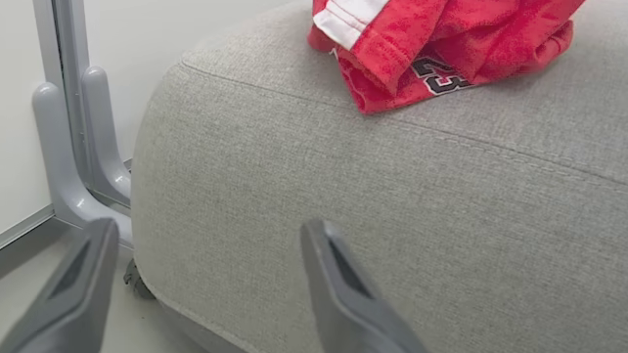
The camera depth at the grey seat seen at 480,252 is 275 millimetres.
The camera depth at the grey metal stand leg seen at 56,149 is 574 millimetres.
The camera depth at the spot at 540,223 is 263 millimetres.
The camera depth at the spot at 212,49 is 377 millimetres.
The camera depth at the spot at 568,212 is 260 millimetres.
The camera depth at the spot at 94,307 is 79 millimetres.
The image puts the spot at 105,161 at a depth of 655 millimetres.
